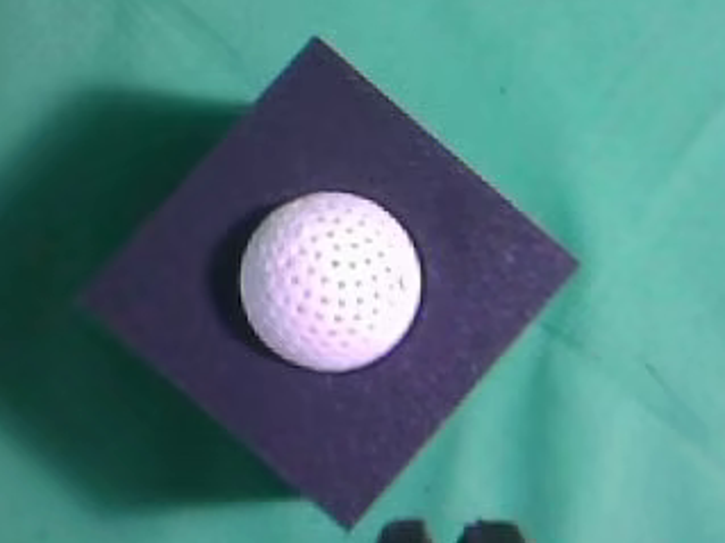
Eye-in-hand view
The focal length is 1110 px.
Judging by eye, the ball at (328, 282) is 24.0 cm from the camera.
From where the picture was taken, the spot at (598, 280) is about 33.6 cm away.
Of the spot at (476, 310) and the spot at (701, 110), the one in front from the camera's view is the spot at (476, 310).
Of the spot at (239, 332) and the spot at (719, 446), the one sitting further away is the spot at (719, 446).
In the real scene, the spot at (544, 330) and the ball at (328, 282) are separated by 11.5 cm, point to point.
From where the picture was taken, the spot at (544, 330) is about 33.6 cm away.
